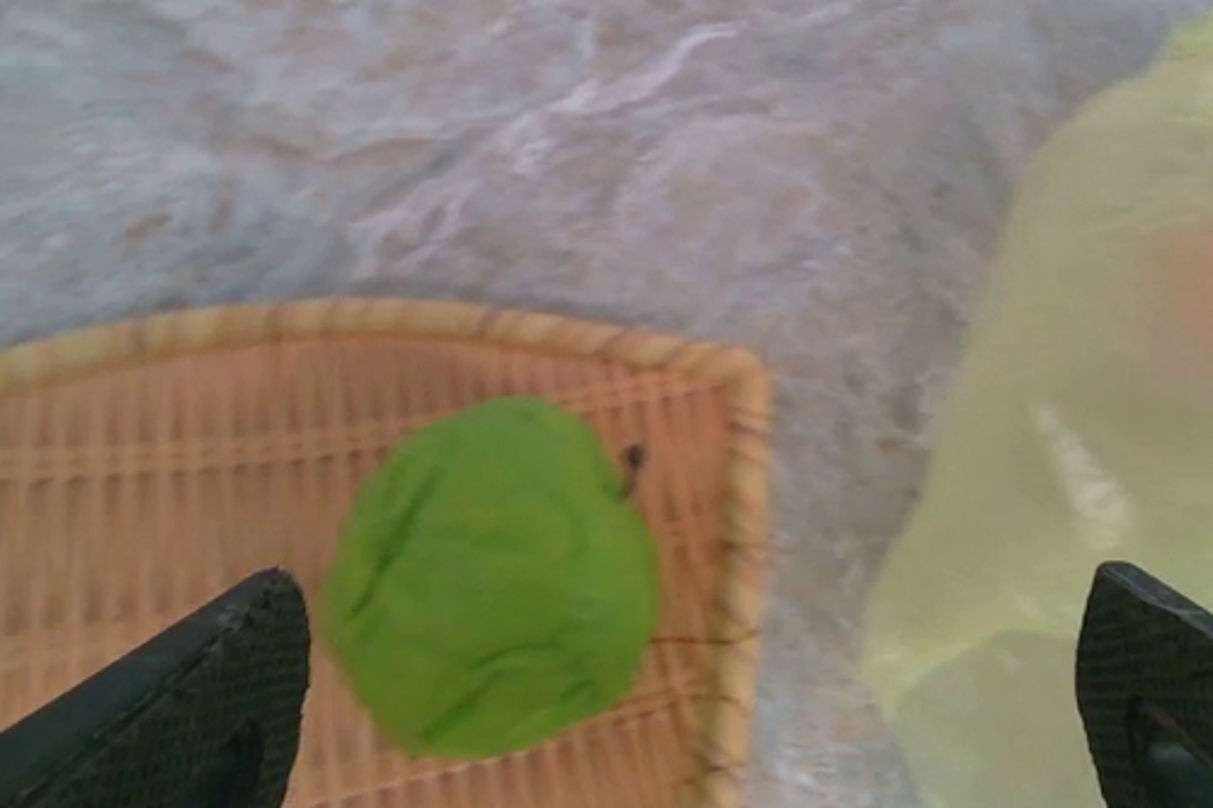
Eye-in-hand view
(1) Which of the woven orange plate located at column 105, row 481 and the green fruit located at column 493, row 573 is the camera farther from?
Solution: woven orange plate
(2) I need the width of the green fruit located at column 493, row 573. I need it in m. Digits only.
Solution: 0.065
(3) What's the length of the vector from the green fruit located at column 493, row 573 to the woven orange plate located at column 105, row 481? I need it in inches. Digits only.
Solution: 4.2
